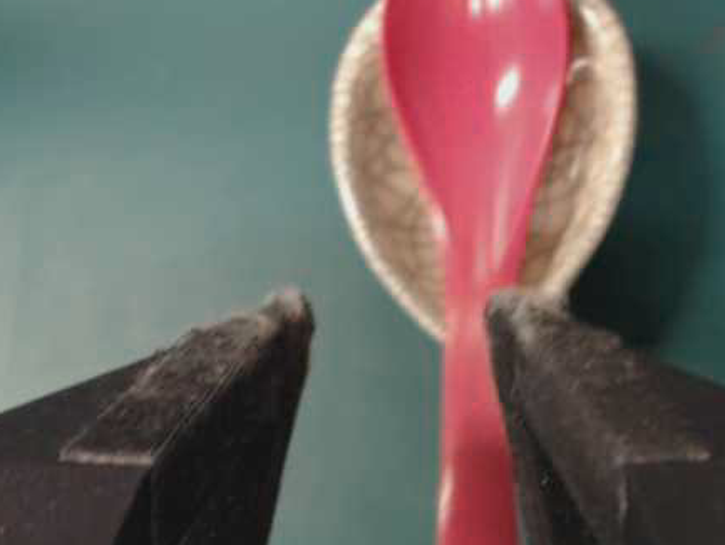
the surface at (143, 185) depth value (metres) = 0.269
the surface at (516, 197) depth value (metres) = 0.220
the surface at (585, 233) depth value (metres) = 0.204
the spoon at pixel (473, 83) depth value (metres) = 0.235
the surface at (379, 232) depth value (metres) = 0.226
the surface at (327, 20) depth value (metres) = 0.274
